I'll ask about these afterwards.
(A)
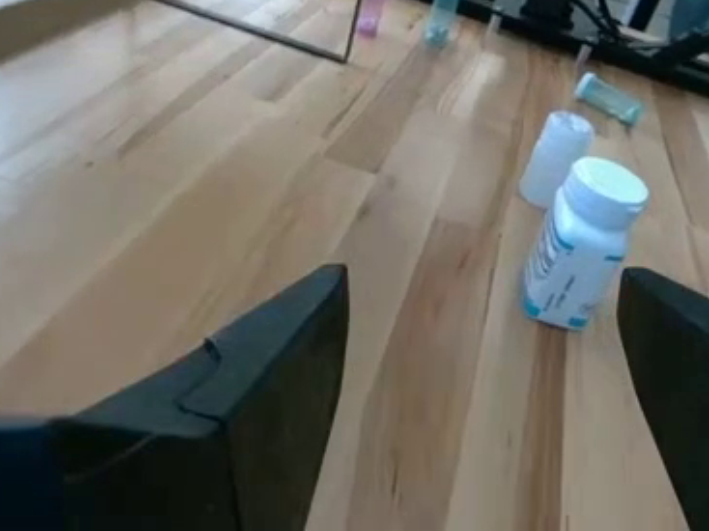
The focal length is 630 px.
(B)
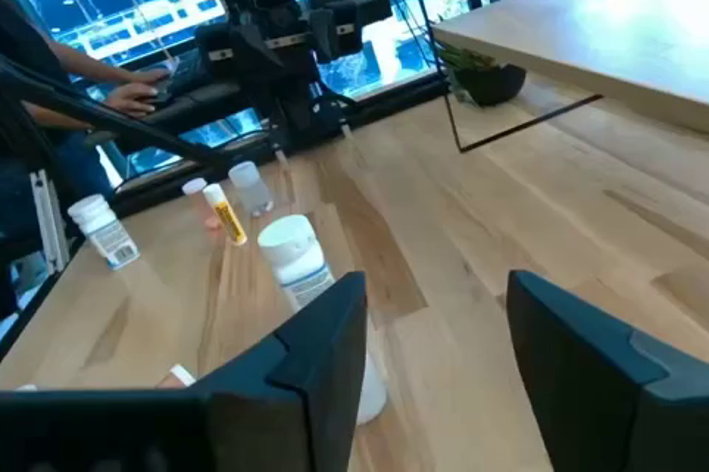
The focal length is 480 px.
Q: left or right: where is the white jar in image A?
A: right
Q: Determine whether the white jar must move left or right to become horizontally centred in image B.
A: right
